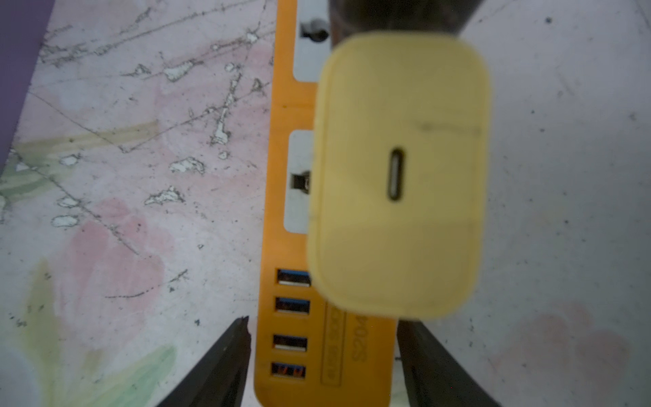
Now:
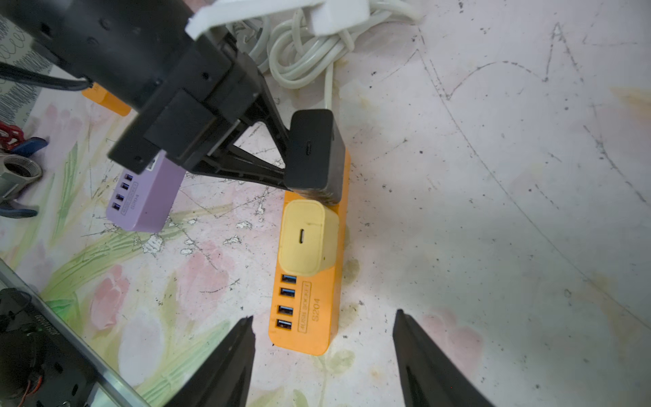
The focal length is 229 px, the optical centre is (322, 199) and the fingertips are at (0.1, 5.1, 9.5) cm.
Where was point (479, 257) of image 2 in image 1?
[637, 216]
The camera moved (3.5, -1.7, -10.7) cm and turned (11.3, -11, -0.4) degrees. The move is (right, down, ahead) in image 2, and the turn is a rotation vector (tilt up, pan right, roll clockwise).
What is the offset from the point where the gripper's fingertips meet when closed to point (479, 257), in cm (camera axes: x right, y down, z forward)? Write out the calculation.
Same point in image 1: (637, 216)
Lens distortion: small
Corrected for the turn = (637, 216) rotated by (-11.3, 11, 0.4) degrees = (835, 283)
Parallax in x = 835 - 479 = 356 px
Pixels from centre = 835 - 322 = 513 px
Depth = (focal length * move right - pixels from centre * move ahead) / parallax = (229 * 3.5 - 513 * (-10.7)) / 356 = (801.5 - (-5489.1)) / 356 = 6290.6 / 356 = 17.7 cm
Right of the camera ≈ 12.2 cm
Down from the camera ≈ 4.2 cm
From the fingertips = (right, down, depth) - fingertips = (12.2, 4.2, 17.7) - (0.1, 5.1, 9.5) = (12.1, -0.9, 8.2) cm
Would closing now pinch that exact spot? no
